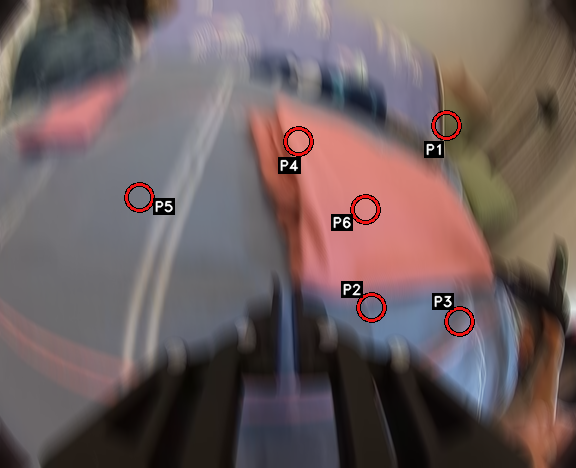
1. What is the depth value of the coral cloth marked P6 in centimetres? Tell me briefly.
Roughly 21.6 cm.
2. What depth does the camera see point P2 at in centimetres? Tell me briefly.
Estimated at 16.0 cm.
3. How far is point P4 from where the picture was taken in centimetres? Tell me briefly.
Maybe 21.8 cm.
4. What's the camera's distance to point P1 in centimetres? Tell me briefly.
Close to 107.4 cm.
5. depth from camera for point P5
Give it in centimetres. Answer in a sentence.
It's 15.3 cm away.
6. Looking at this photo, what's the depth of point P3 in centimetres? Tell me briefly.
Roughly 18.7 cm from the viewpoint.
